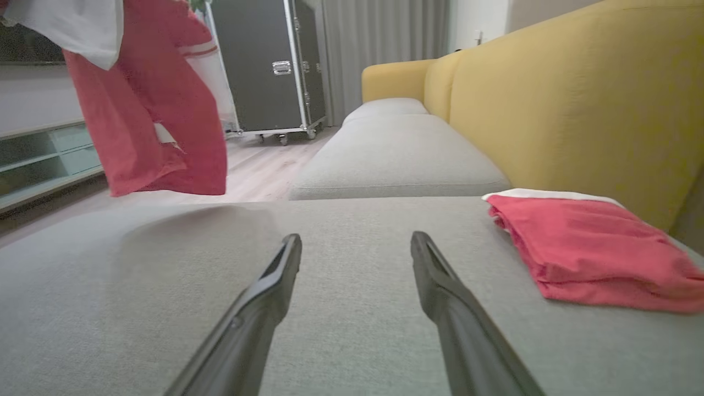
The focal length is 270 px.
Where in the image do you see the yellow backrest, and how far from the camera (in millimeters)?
(550, 99), 528 millimeters

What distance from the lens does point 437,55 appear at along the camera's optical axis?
3.206m

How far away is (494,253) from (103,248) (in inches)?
20.27

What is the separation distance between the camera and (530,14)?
4.021 feet

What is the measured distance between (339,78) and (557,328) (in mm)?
3744

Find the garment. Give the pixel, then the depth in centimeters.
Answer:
(159, 110), 33.6 centimeters

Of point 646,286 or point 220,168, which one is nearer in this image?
point 646,286

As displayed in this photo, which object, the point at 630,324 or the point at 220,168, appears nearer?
the point at 630,324

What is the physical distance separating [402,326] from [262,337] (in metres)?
0.173

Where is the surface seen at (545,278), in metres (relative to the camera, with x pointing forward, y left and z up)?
(0.241, -0.175, -0.053)

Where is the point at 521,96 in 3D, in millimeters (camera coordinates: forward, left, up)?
(636, -405, 295)

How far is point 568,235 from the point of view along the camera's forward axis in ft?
0.844

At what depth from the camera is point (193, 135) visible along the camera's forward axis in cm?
36.4

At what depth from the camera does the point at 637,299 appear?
21.7 cm

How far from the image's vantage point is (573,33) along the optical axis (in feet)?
1.567

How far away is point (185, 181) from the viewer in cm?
40.1

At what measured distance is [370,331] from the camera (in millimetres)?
218

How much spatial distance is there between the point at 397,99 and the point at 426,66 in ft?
1.324

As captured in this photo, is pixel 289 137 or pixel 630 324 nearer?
pixel 630 324
